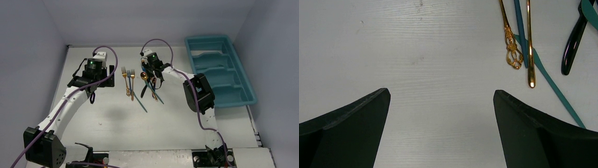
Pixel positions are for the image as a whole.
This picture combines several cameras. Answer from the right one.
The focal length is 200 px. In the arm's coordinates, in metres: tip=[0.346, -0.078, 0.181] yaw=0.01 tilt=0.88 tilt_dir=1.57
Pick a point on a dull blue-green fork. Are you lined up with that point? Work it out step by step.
Dull blue-green fork: at (517, 4)
Where the gripper would land if it went straight down: (443, 80)
Gap right in the picture ~ 0.109 m
Gap up in the picture ~ 0.116 m
Picture right, in the arm's axes = (cos(yaw), sin(yaw)) = (cos(0.01), sin(0.01)) = (1.000, 0.010)
Picture up, in the arm's axes = (-sin(yaw), cos(yaw)) = (-0.010, 1.000)
Move = gap right * picture right + gap up * picture up = 0.109 * (1.000, 0.010) + 0.116 * (-0.010, 1.000) = (0.108, 0.117) m
Target = tip + move = (0.346, -0.078) + (0.108, 0.117) = (0.454, 0.039) m
Length of the move = sqrt(0.108**2 + 0.117**2) = 0.159 m
Lined up (within 0.02 m)? 0.159 >= 0.02, so no
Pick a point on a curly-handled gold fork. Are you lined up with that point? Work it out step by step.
Curly-handled gold fork: at (500, 4)
Where the gripper would land if it went straight down: (443, 80)
Gap right in the picture ~ 0.084 m
Gap up in the picture ~ 0.116 m
Picture right, in the arm's axes = (cos(yaw), sin(yaw)) = (cos(0.01), sin(0.01)) = (1.000, 0.010)
Picture up, in the arm's axes = (-sin(yaw), cos(yaw)) = (-0.010, 1.000)
Move = gap right * picture right + gap up * picture up = 0.084 * (1.000, 0.010) + 0.116 * (-0.010, 1.000) = (0.083, 0.117) m
Target = tip + move = (0.346, -0.078) + (0.083, 0.117) = (0.429, 0.039) m
Length of the move = sqrt(0.083**2 + 0.117**2) = 0.143 m
Lined up (within 0.02 m)? 0.143 >= 0.02, so no
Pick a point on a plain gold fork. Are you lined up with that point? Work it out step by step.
Plain gold fork: at (528, 19)
Where the gripper would land if it went straight down: (443, 80)
Gap right in the picture ~ 0.127 m
Gap up in the picture ~ 0.094 m
Picture right, in the arm's axes = (cos(yaw), sin(yaw)) = (cos(0.01), sin(0.01)) = (1.000, 0.010)
Picture up, in the arm's axes = (-sin(yaw), cos(yaw)) = (-0.010, 1.000)
Move = gap right * picture right + gap up * picture up = 0.127 * (1.000, 0.010) + 0.094 * (-0.010, 1.000) = (0.126, 0.095) m
Target = tip + move = (0.346, -0.078) + (0.126, 0.095) = (0.472, 0.017) m
Length of the move = sqrt(0.126**2 + 0.095**2) = 0.158 m
Lined up (within 0.02 m)? 0.158 >= 0.02, so no
